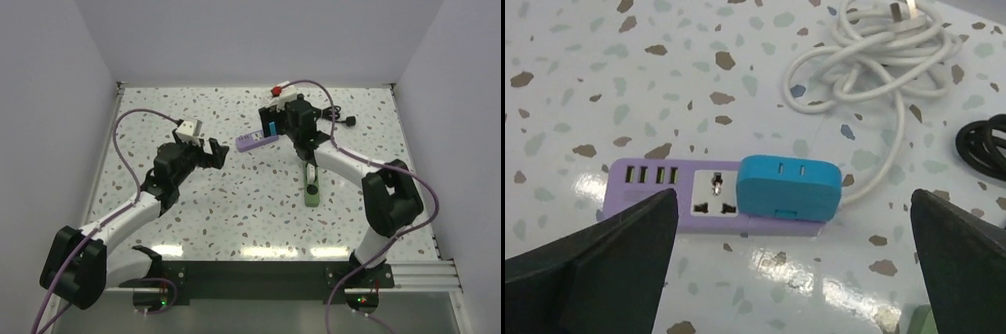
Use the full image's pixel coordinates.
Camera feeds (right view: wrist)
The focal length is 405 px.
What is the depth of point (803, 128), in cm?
34.1
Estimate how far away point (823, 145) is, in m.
0.336
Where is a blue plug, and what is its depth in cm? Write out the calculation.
Position in the image: (789, 189)
Endpoints: (736, 183), (841, 192)
Apparent size = √((841 - 736)² + (192 - 183)²) = 105 px
Physical size ≈ 6.3 cm
Distance = focal length × physical size / apparent size = 405 × 6.3 / 105 = 24.3 cm
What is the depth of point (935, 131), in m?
0.347
